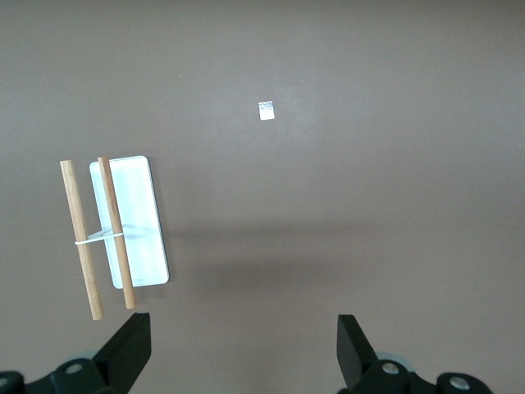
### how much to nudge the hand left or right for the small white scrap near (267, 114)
Right by 0.013 meters.

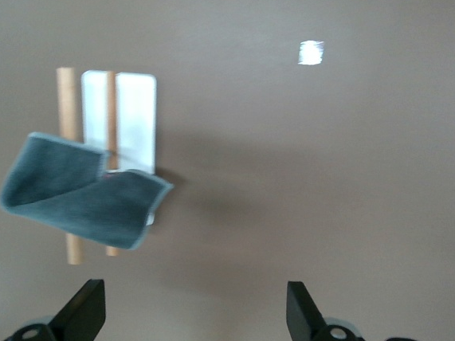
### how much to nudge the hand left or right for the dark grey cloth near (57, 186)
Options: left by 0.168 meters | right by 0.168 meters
left by 0.168 meters

